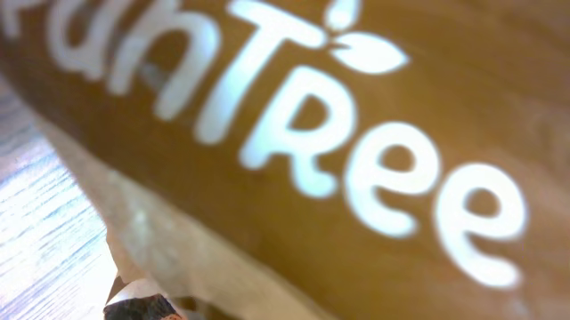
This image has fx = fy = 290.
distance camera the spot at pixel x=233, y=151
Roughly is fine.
Approximately 0.18 m
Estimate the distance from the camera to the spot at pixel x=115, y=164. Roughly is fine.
Approximately 0.16 m
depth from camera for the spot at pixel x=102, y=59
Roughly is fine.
Approximately 0.14 m
